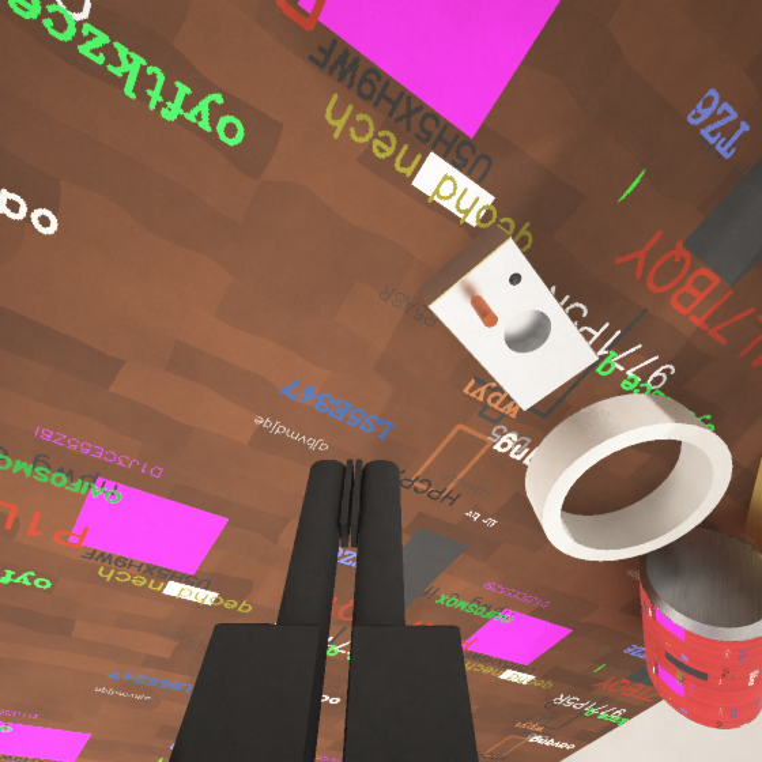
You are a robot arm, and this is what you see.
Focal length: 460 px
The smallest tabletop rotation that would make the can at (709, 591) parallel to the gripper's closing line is 70 degrees.
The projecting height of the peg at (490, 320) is 17 millimeters.
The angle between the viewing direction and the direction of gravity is 32 degrees.
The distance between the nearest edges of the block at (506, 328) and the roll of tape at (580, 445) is 37 millimeters.
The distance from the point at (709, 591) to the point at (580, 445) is 121 millimeters.
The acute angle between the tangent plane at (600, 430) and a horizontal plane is 90 degrees.
